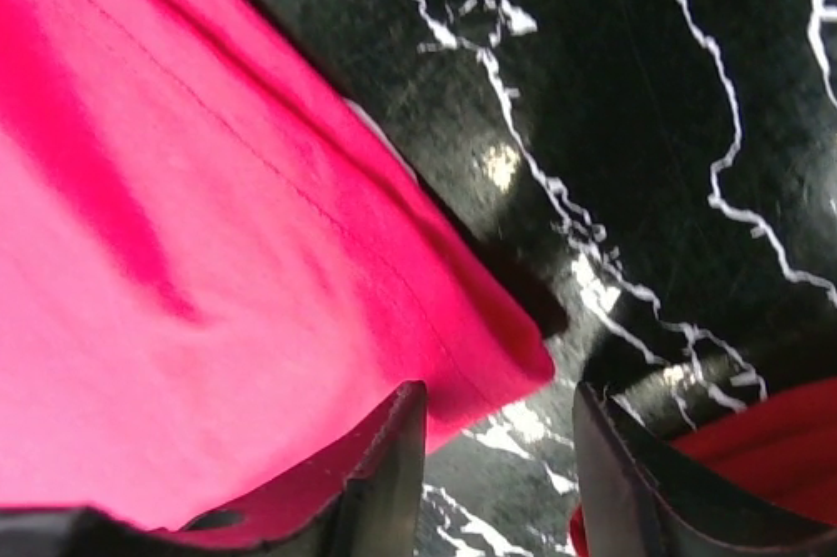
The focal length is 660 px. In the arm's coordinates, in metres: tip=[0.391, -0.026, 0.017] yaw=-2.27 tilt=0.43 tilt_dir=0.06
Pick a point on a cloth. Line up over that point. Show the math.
Cloth: pixel (207, 269)
Where the gripper would land: (499, 394)
Gap right in the picture: about -0.074 m
Gap up in the picture: about 0.021 m
Picture right, in the arm's axes = (cos(yaw), sin(yaw)) = (cos(-2.27), sin(-2.27)) = (-0.644, -0.765)
Picture up, in the arm's axes = (-sin(yaw), cos(yaw)) = (0.765, -0.644)
Move = gap right * picture right + gap up * picture up = -0.074 * (-0.644, -0.765) + 0.021 * (0.765, -0.644) = (0.064, 0.043) m
Goal = tip + move = (0.391, -0.026) + (0.064, 0.043) = (0.455, 0.017) m
Length of the move = sqrt(0.064^2 + 0.043^2) = 0.077 m
Lined up to begin with (within 0.02 m)? 0.077 >= 0.02, so no
